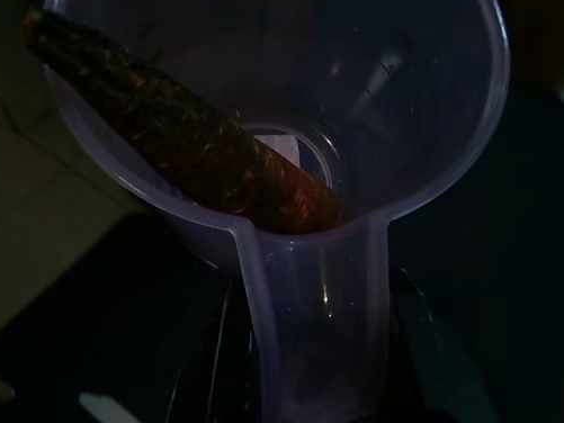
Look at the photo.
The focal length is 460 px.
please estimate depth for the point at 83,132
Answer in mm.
81 mm

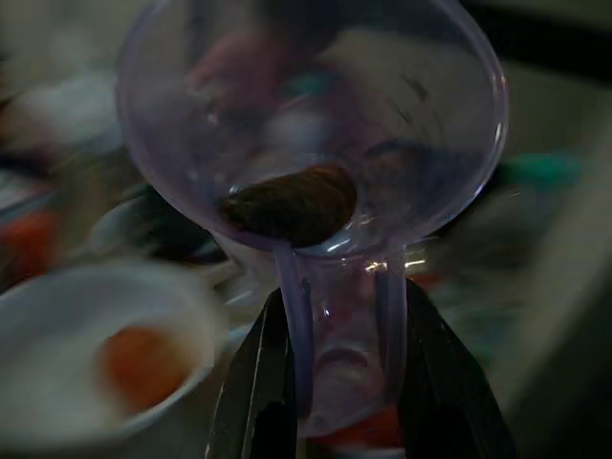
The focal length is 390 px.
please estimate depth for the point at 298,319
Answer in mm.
77 mm

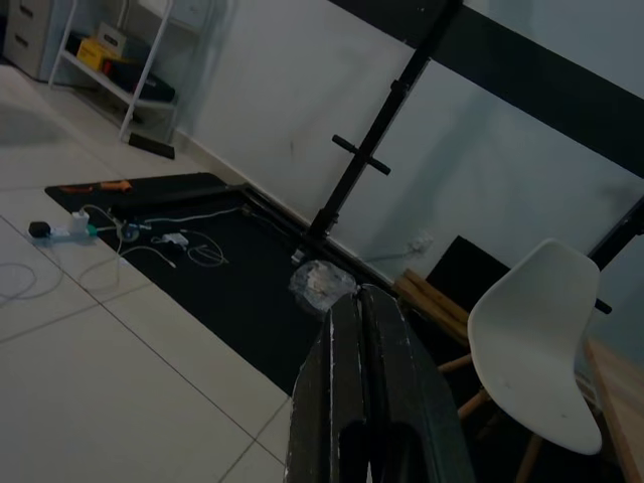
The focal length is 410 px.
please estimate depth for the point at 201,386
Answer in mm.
1033 mm

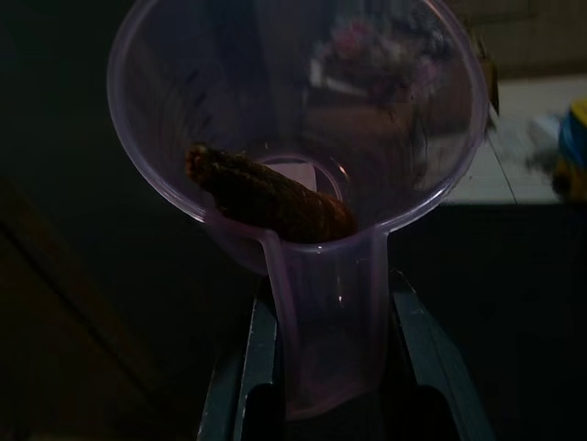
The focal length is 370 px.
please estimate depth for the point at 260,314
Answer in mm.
74 mm

